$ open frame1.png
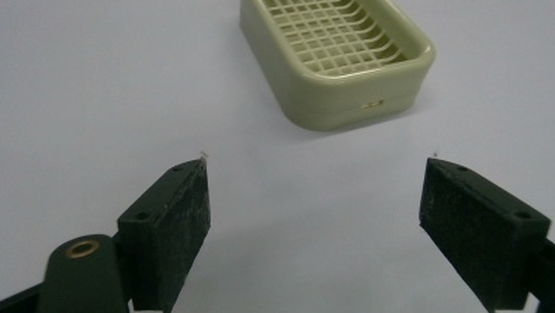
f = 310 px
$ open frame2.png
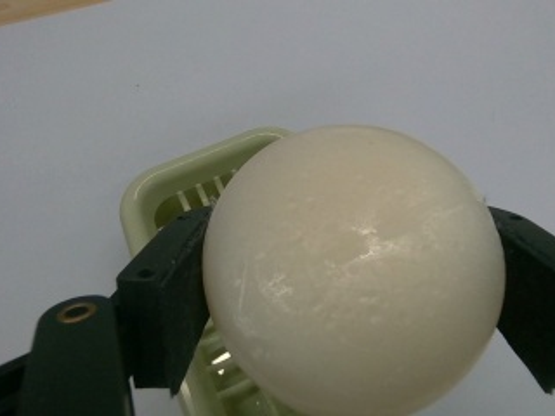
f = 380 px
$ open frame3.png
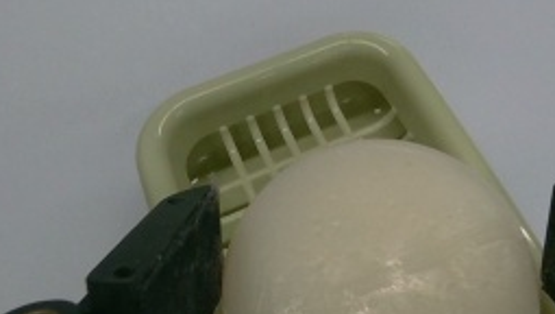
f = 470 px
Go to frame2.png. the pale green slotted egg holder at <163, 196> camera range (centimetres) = 16.9
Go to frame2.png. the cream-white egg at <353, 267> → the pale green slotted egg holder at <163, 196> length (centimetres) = 12.1
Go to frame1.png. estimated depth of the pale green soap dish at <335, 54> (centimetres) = 18.7
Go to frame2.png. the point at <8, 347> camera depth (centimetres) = 16.6
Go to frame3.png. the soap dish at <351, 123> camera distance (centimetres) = 14.8
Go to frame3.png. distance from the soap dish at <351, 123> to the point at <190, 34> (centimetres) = 8.1
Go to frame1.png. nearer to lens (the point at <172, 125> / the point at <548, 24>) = point at <172, 125>
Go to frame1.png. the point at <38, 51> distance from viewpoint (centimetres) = 19.2
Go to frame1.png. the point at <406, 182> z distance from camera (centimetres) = 15.3
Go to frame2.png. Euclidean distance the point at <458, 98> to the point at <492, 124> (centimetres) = 2.5
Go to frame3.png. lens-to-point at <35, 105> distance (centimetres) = 18.4
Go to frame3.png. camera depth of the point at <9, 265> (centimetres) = 15.7
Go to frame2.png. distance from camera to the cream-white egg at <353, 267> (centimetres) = 6.7
